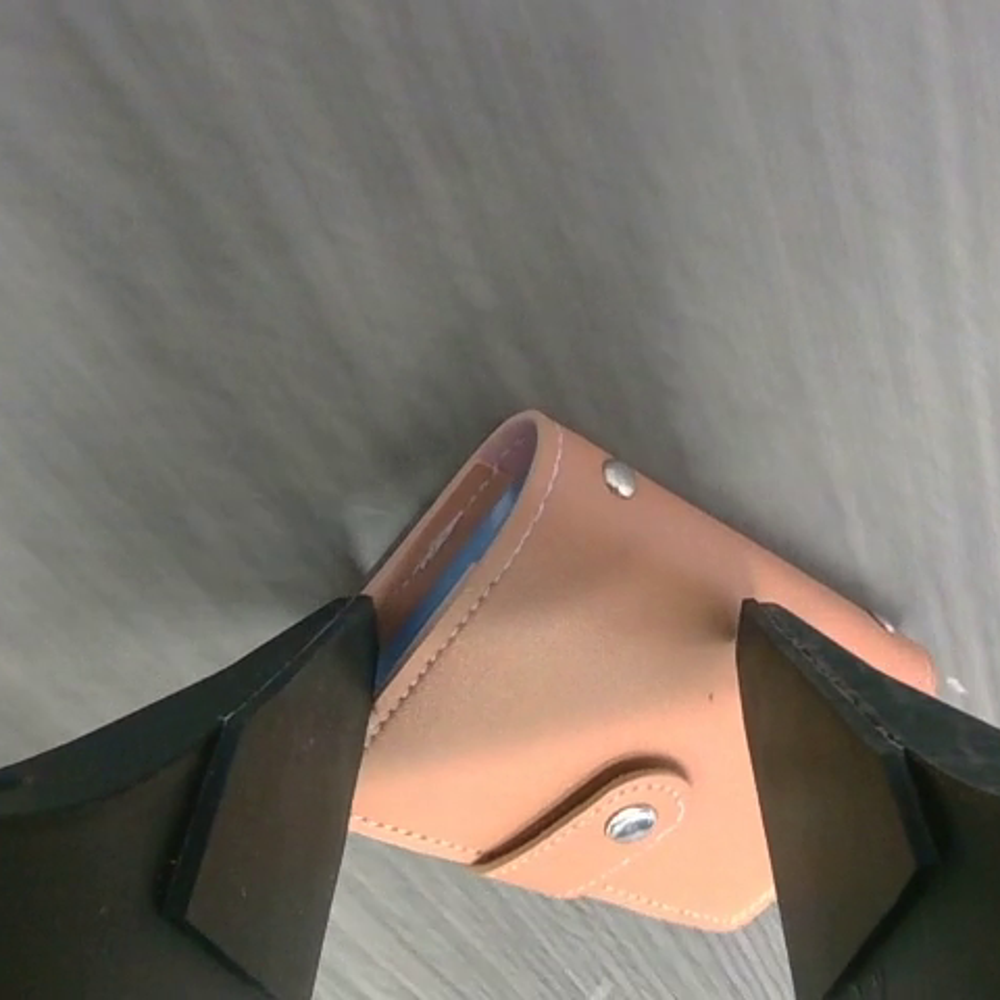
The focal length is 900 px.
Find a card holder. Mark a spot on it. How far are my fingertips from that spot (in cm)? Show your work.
Where the fingertips would meet: pixel (549, 614), depth ≈ 14.9 cm
Card holder: pixel (553, 769), depth ≈ 15.2 cm
Ahead = object depth - fingertip depth = 15.2 - 14.9 = 0.3 cm
Right of the fingertips ≈ 0.1 cm
Down from the fingertips ≈ 2.7 cm
Straight-line distance = √(ahead² + right² + down²) = √(0.3² + 0.1² + 2.7²) = 2.7 cm
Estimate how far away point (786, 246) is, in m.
0.14
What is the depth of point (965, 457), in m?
0.17
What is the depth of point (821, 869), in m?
0.10
